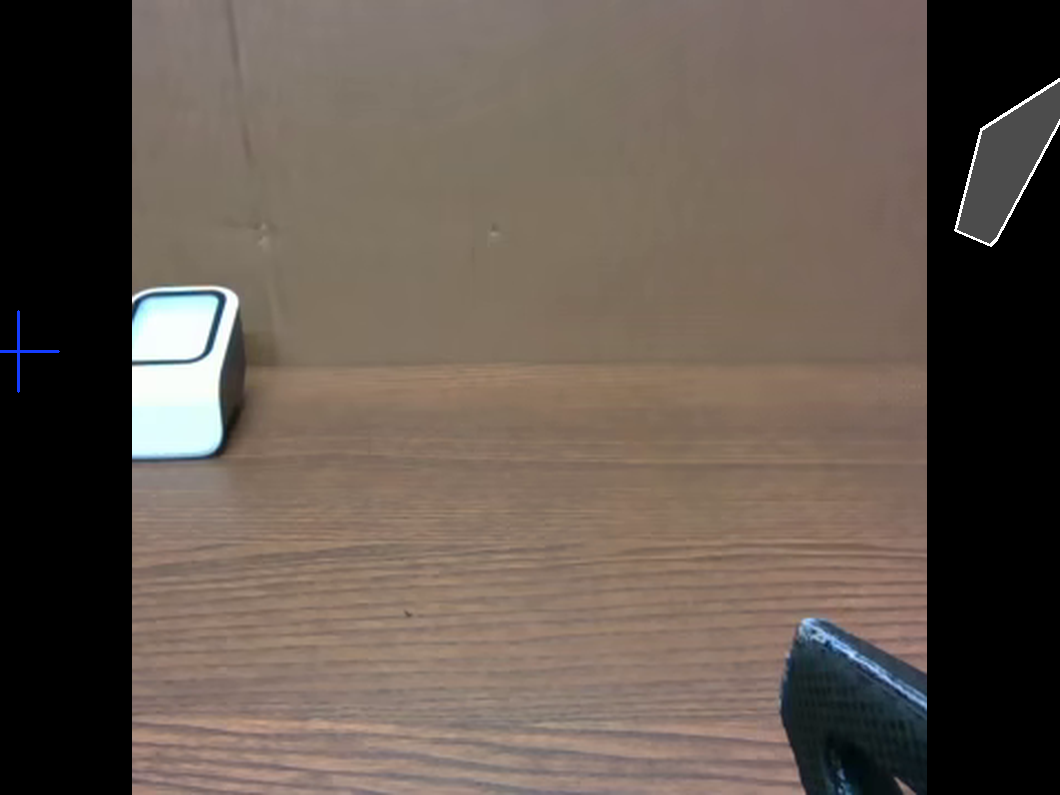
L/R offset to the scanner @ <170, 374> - left by 182 mm
